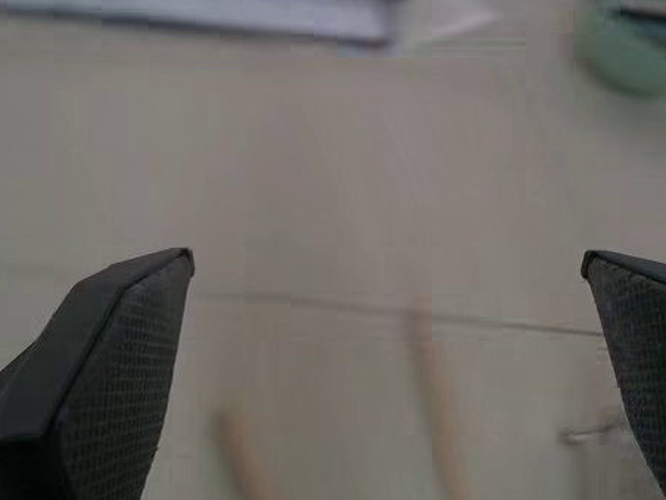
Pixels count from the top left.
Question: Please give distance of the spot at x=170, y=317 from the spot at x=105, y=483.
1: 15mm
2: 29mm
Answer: 2: 29mm

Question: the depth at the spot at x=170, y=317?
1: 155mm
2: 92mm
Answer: 2: 92mm

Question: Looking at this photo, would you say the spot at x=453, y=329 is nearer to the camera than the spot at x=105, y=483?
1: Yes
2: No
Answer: 2: No

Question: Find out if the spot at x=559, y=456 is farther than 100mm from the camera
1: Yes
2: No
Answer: 1: Yes

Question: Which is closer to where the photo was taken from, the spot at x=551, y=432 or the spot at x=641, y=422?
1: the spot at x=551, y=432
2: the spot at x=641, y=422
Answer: 2: the spot at x=641, y=422

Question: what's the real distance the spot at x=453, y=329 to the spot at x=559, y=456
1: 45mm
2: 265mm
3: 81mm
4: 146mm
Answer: 3: 81mm

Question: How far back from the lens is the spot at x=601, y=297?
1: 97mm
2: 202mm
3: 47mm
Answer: 1: 97mm

